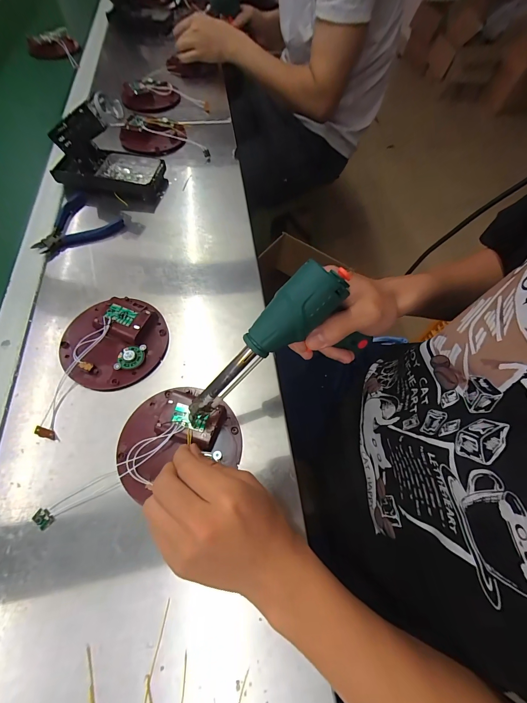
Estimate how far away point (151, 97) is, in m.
0.622
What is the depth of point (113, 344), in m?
0.336
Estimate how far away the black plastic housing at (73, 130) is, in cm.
43.9
